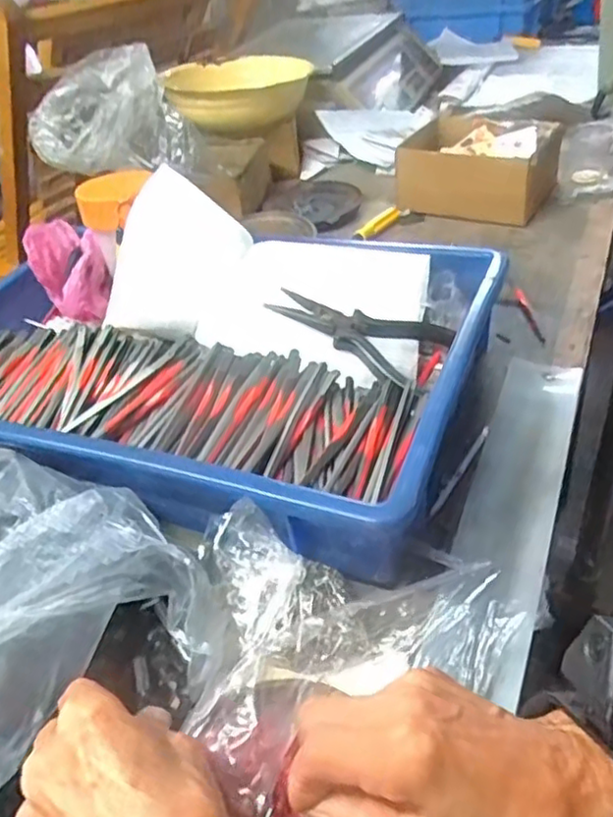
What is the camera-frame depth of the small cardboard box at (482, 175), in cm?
71.0
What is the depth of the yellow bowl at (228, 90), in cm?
83.3
